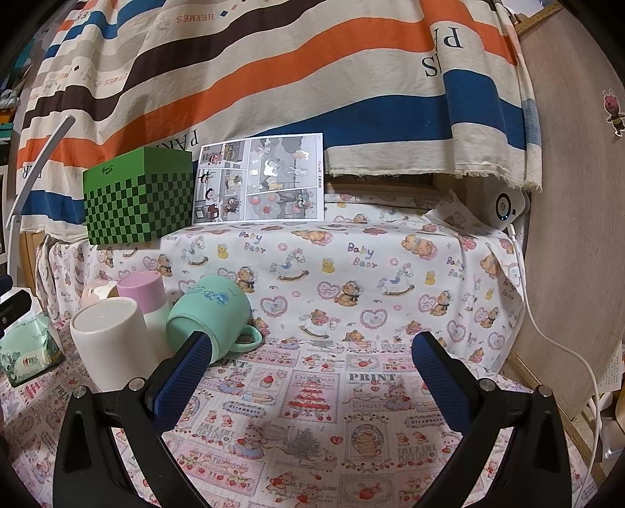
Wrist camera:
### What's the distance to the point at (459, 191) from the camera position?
~14.3 in

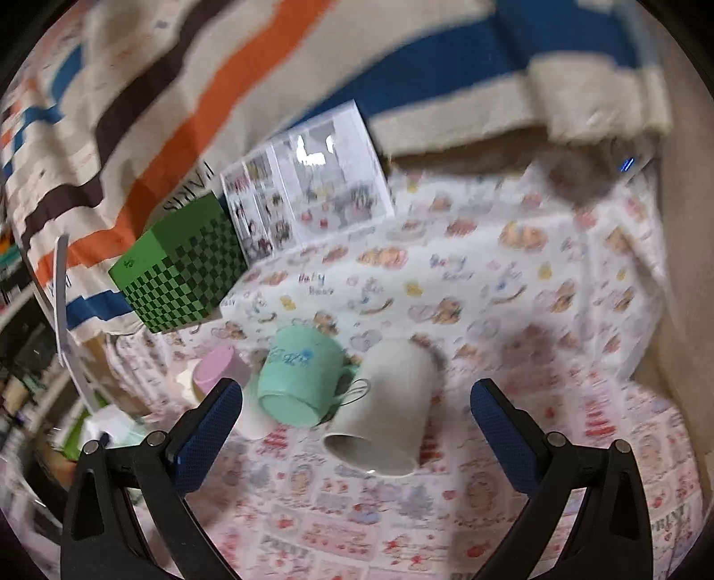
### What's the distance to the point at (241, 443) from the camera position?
~12.1 in

